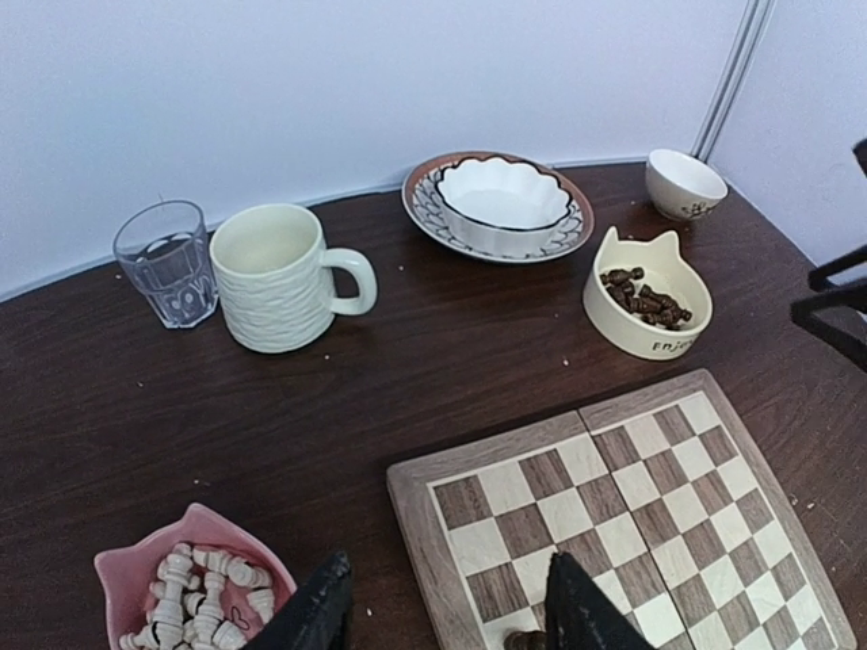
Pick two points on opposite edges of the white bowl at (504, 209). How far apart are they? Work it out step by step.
Actual span ≈ 13.1 cm
Edges: (440, 194), (563, 219)
Apparent span = √((563 − 440)² + (219 − 194)²) = 126 px
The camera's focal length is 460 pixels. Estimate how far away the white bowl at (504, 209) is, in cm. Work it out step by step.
Distance = focal length × actual span ÷ apparent span = 460 × 13.1 ÷ 126 = 47.8 cm
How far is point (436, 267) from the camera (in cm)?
44.3
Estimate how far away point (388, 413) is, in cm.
33.7
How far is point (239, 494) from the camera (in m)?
0.283
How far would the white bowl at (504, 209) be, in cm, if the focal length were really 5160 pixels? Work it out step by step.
Distance = focal length × actual span ÷ apparent span = 5160 × 13.1 ÷ 126 = 536.5 cm
